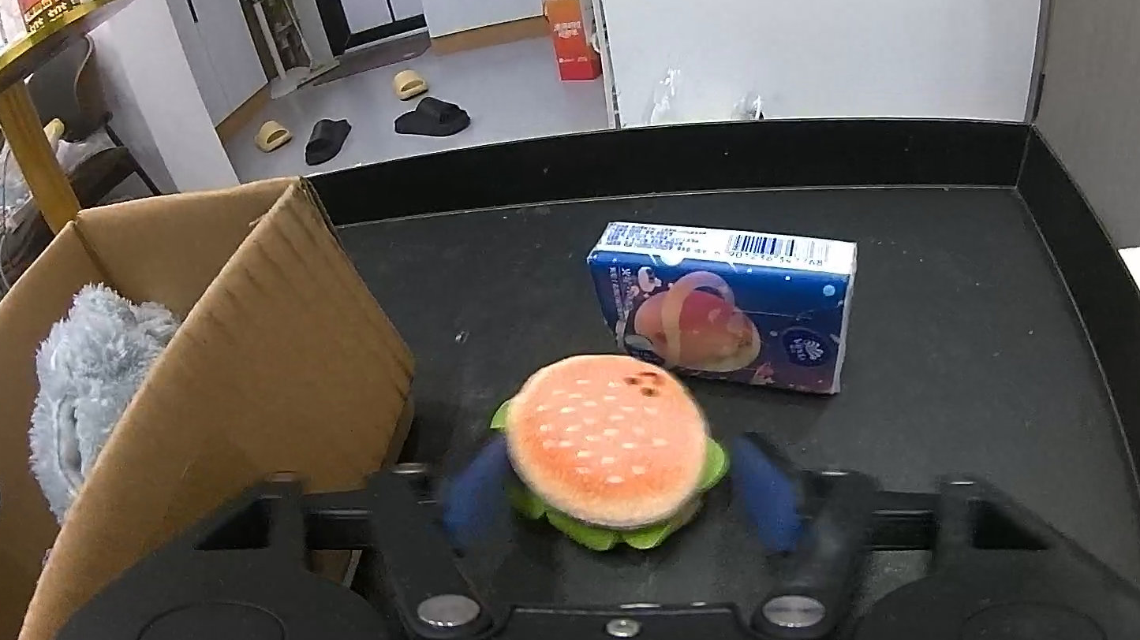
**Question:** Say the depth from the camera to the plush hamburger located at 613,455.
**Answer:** 13.4 cm

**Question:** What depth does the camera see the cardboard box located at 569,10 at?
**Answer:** 147.3 cm

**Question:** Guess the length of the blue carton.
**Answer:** 6.8 cm

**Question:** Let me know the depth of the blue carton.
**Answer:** 15.0 cm

